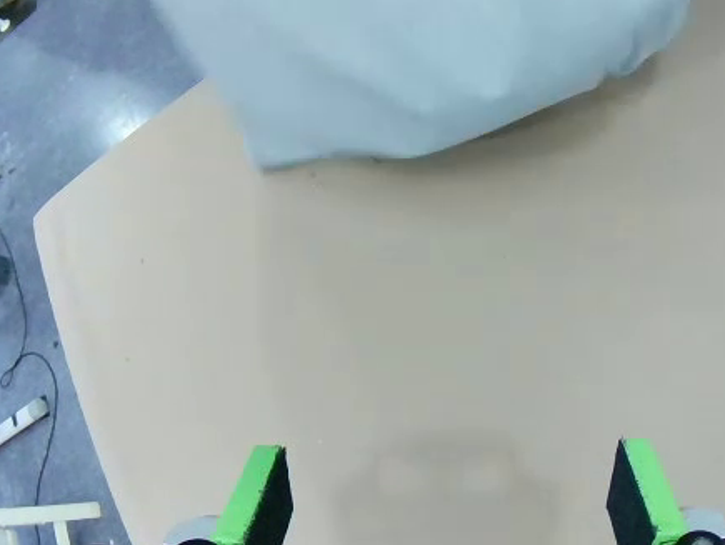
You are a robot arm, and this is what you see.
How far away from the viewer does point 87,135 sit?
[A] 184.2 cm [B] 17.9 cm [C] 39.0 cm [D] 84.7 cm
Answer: A
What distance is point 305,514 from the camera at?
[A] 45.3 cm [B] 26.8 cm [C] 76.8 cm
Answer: A
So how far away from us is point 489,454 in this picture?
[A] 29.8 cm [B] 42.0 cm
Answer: B
